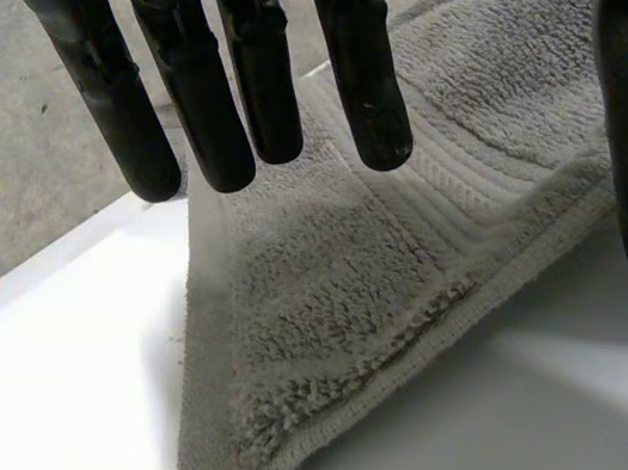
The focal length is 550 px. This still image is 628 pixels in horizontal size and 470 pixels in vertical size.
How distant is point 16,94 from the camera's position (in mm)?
503

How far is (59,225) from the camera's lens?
53.4 cm

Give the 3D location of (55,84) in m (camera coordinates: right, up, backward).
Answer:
(-0.235, 0.137, -0.513)

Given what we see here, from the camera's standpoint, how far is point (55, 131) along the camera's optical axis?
520 mm

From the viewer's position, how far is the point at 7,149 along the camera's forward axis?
0.508 metres

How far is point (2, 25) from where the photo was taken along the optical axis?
48.8cm

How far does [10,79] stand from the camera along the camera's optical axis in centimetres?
49.8

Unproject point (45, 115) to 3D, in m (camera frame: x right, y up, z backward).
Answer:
(-0.244, 0.109, -0.515)

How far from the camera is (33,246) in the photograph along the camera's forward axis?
529mm

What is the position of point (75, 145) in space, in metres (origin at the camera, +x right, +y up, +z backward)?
(-0.224, 0.085, -0.529)

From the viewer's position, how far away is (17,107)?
505mm

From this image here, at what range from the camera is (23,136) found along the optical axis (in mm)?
511
